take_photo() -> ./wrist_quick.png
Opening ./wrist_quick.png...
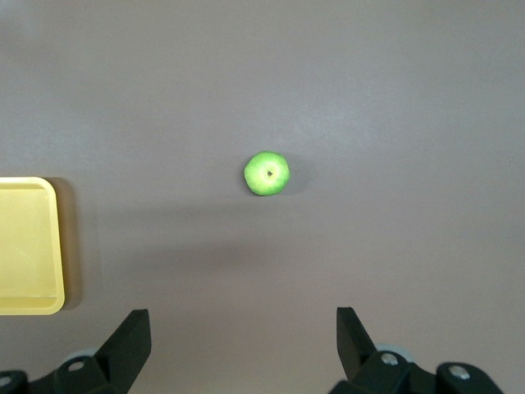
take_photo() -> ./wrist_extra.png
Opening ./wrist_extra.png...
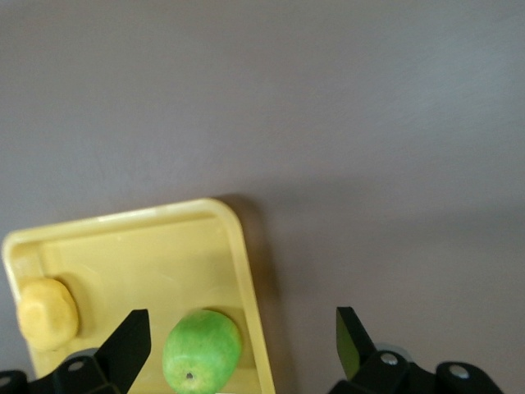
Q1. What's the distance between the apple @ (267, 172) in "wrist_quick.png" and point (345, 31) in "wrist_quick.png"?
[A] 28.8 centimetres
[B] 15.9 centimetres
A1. [A] 28.8 centimetres

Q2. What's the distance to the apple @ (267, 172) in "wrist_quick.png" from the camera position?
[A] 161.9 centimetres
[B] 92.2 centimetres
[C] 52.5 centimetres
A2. [C] 52.5 centimetres

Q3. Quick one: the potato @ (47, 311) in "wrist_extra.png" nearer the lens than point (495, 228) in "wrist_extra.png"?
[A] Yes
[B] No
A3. [B] No

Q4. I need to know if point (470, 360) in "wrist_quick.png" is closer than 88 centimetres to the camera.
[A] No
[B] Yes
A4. [B] Yes

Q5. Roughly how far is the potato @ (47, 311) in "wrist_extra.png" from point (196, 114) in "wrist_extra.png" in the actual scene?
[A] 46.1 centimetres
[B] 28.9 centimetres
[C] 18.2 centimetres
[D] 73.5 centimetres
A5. [B] 28.9 centimetres

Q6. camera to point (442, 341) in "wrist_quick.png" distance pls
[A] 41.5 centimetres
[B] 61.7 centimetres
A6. [B] 61.7 centimetres

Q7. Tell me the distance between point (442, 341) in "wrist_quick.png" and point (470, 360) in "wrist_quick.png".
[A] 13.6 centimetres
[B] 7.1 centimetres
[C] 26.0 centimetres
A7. [B] 7.1 centimetres

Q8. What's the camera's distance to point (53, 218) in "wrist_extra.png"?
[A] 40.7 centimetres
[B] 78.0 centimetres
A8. [A] 40.7 centimetres

